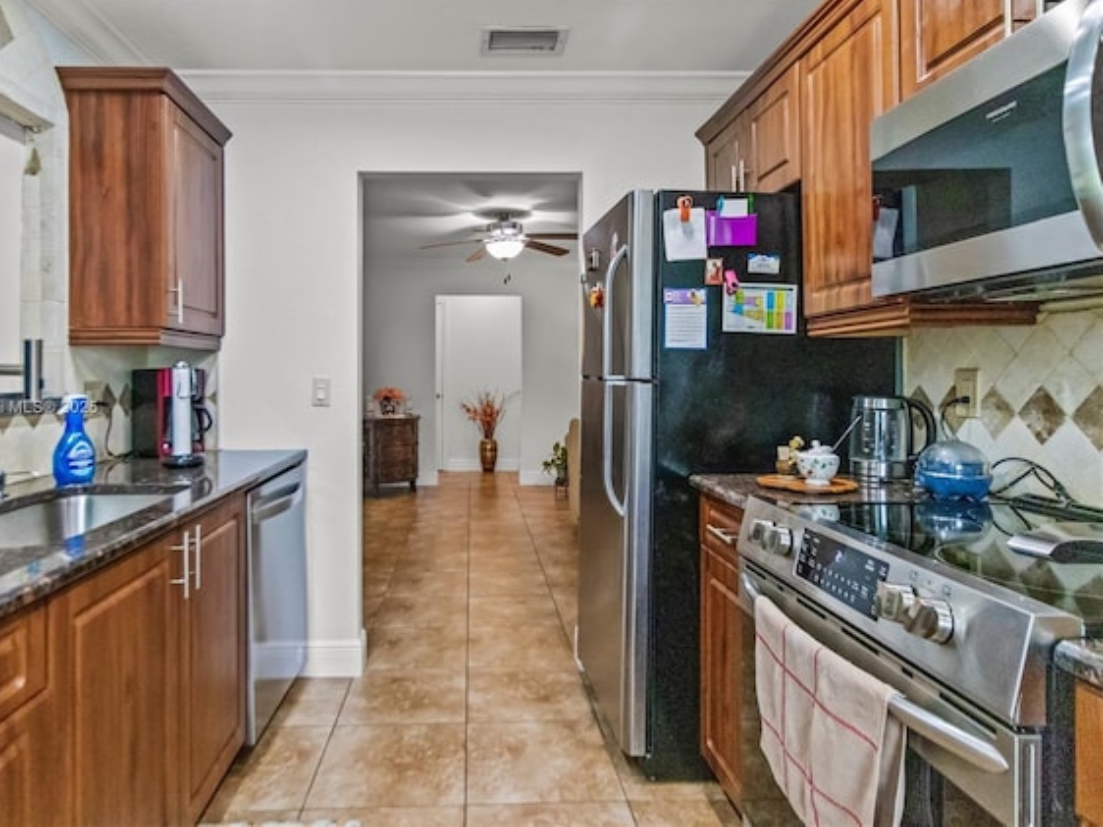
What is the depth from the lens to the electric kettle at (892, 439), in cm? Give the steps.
Opposite edges: (846, 432), (937, 432)
Real span across the line of sight ~ 26.6 cm
Apparent span = 937 - 846 = 91 px
Focal length ~ 680 px
Depth = focal length * real span / apparent span = 680 * 26.6 / 91 = 198.8 cm
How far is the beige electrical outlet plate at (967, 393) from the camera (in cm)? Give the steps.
Opposite edges: (965, 367), (970, 418)
Real span across the line of sight ~ 14.4 cm
Apparent span = sqrt((970 - 965)**2 + (418 - 367)**2) = 51 px
Depth = focal length * real span / apparent span = 680 * 14.4 / 51 = 192.0 cm
